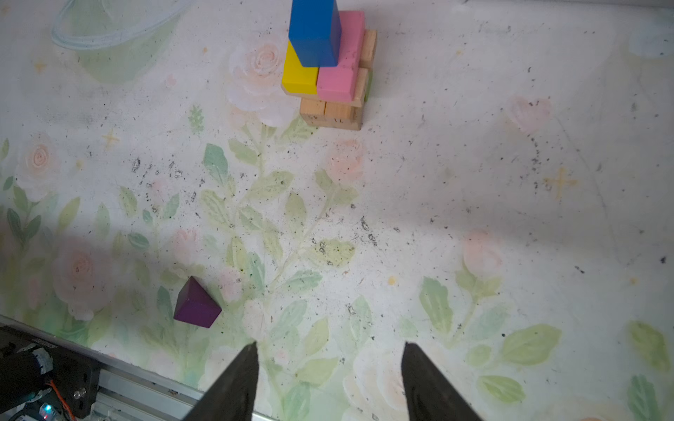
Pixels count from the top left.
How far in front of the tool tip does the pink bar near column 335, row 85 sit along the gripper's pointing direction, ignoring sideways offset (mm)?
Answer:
148mm.
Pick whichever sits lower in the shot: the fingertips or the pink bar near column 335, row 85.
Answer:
The fingertips.
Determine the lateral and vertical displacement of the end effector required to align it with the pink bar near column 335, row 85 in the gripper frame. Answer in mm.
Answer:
7mm to the right and 94mm up.
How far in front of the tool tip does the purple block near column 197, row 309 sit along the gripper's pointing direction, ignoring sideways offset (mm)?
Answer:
138mm.
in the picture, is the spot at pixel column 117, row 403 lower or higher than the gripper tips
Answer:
Lower.
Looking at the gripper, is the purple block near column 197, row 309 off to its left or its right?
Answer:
Left.
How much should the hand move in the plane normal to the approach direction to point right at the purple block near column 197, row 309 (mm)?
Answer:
148mm to the left and 115mm down.
